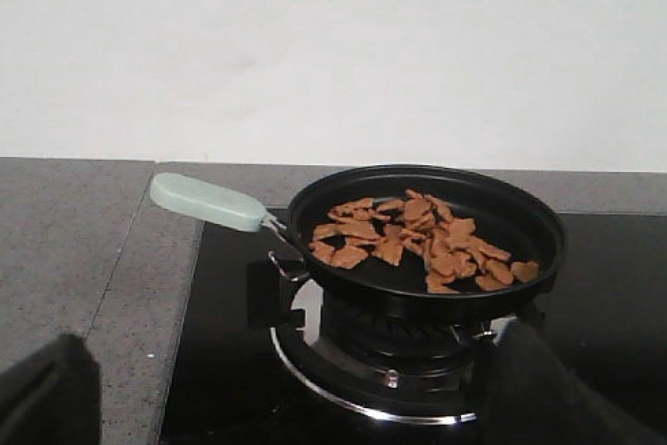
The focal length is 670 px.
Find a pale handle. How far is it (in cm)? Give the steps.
Position in the image: (195, 198)
Edge pixels: (152, 185), (266, 219)
Size in pixels = √((266 - 152)² + (219 - 185)²) = 119 px
Real size ≈ 6.5 cm
Depth = focal length · real size / size in pixels = 670 · 6.5 / 119 = 36.6 cm
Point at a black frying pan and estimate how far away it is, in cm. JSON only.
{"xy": [514, 221], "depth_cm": 44.4}
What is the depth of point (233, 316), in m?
0.462
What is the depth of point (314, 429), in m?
0.373
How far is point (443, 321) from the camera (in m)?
0.346
